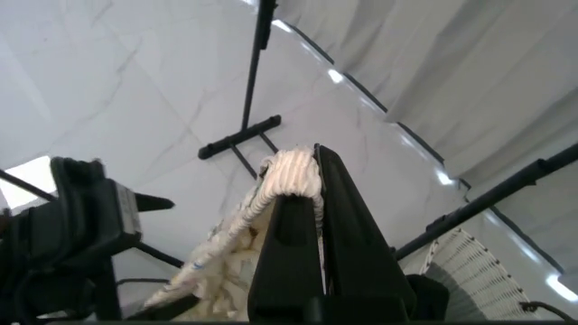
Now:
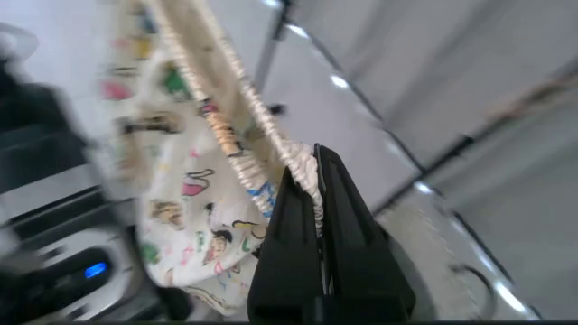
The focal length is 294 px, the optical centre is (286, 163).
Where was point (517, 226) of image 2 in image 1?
[562, 211]
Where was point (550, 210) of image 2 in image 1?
out of view
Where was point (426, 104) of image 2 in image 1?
[437, 88]
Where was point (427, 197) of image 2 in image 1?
[451, 189]
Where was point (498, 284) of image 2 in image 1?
[549, 278]
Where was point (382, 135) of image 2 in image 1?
[391, 129]
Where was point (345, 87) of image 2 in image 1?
[341, 80]
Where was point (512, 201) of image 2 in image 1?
[553, 185]
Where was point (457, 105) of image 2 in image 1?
[474, 85]
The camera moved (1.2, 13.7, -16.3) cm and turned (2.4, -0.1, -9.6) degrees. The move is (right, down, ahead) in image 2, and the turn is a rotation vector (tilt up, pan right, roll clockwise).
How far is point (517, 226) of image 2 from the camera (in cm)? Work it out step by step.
Match in image 1: (562, 211)
Lens distortion: too large to triangulate
Depth by eye ≈ 130.3 cm
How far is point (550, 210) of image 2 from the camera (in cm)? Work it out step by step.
Match in image 1: out of view, so can't triangulate
Depth by eye ≈ 118.7 cm
